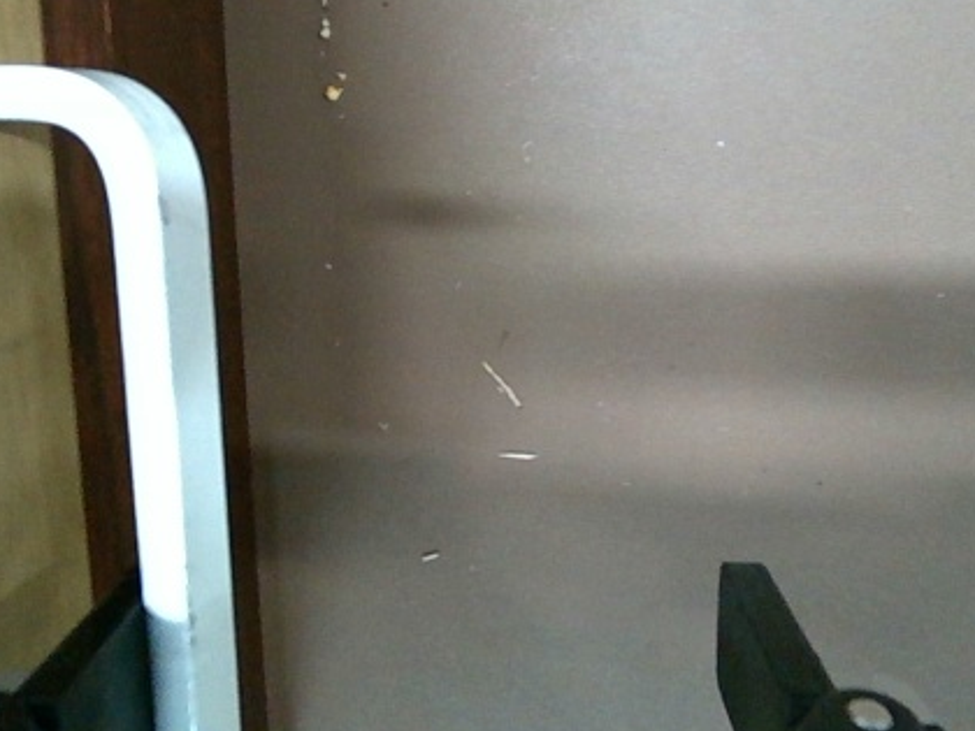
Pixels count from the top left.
Q1. Euclidean distance, fingertips → the handle seen at 172,351?
(A) 37 millimeters
(B) 281 millimeters
(C) 143 millimeters
(D) 73 millimeters
A1. D

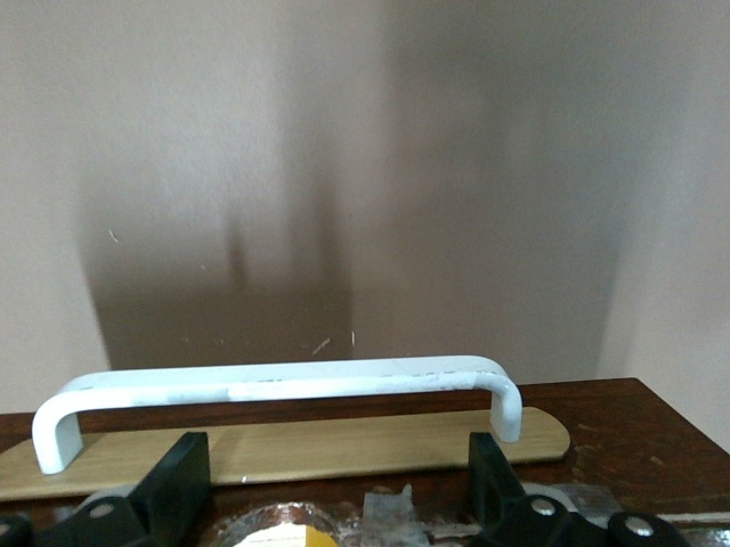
Q2. Euclidean distance, fingertips → the handle seen at 274,382?
(A) 100 millimeters
(B) 63 millimeters
(C) 39 millimeters
A2. C

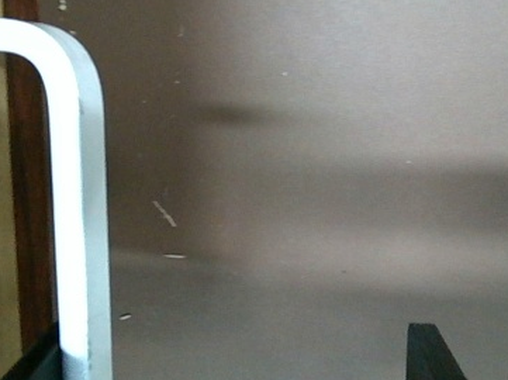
Q3. Euclidean distance, fingertips → the handle seen at 79,209?
(A) 146 millimeters
(B) 71 millimeters
A3. B

